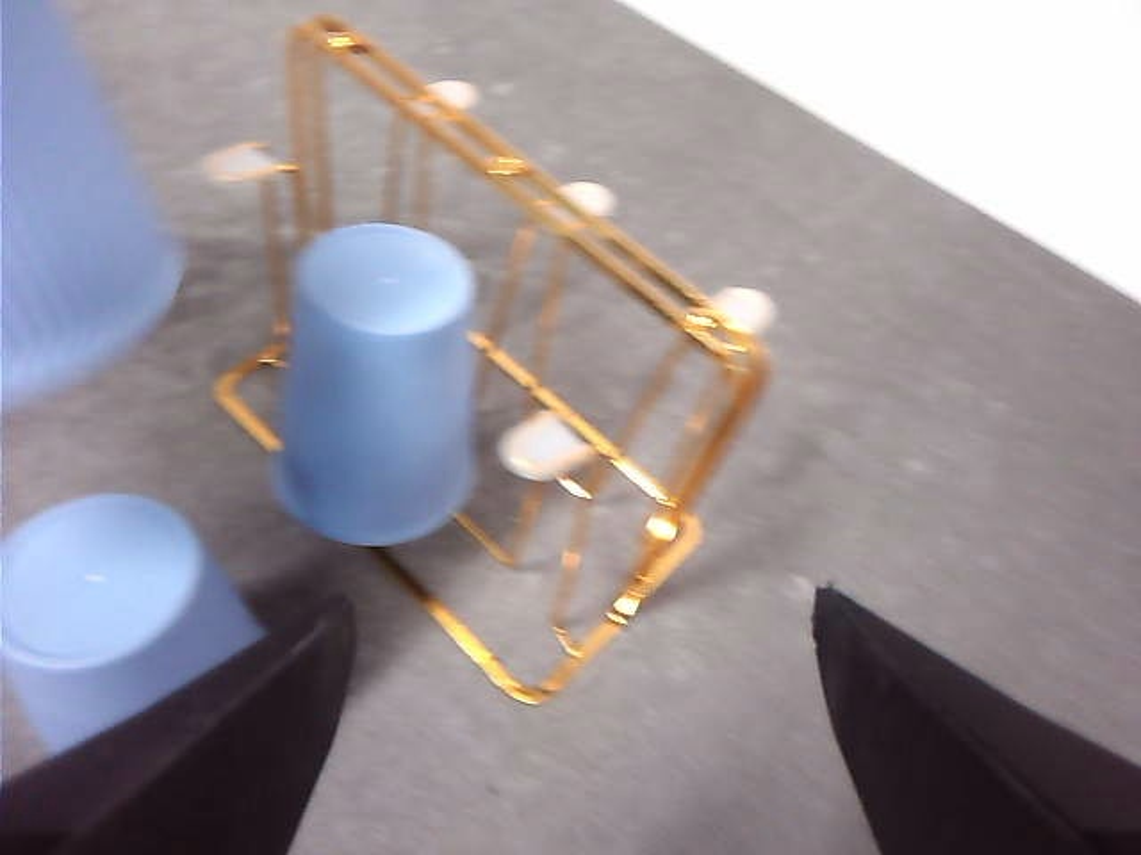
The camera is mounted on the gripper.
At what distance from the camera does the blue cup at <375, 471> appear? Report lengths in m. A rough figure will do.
0.30
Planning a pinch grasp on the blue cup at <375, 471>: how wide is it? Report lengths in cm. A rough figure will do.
7
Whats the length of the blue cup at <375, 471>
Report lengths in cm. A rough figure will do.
12
